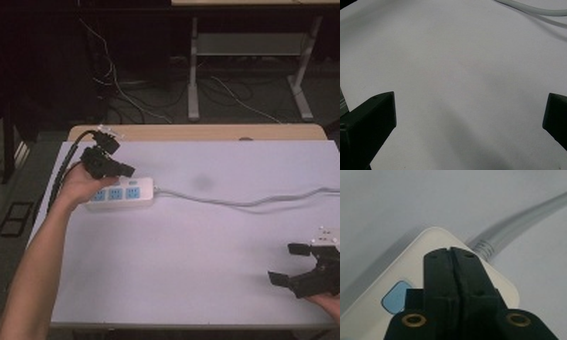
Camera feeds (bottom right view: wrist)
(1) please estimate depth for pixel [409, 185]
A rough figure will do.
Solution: 22 cm
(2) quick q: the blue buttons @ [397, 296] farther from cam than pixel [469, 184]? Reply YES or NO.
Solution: NO
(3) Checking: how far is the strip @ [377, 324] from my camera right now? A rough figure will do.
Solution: 15 cm
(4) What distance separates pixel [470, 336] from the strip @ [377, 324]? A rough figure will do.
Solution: 8 cm
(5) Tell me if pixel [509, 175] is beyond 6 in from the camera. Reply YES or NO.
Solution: YES
